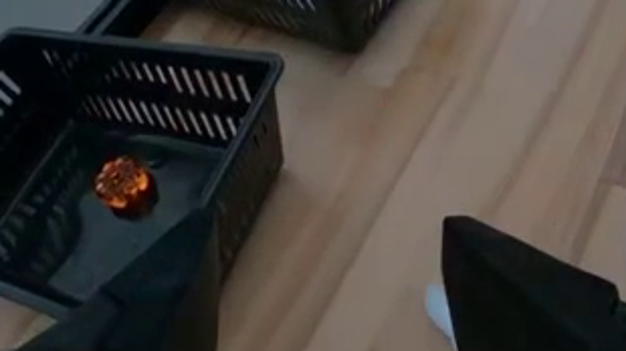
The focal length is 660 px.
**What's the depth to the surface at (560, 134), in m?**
approx. 0.244 m

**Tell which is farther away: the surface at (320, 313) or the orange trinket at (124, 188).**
the orange trinket at (124, 188)

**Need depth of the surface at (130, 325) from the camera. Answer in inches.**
approx. 2.6 in

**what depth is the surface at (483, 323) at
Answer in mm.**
approx. 92 mm

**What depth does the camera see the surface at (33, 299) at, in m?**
approx. 0.204 m

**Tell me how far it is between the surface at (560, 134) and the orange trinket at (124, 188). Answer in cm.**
approx. 17.9 cm

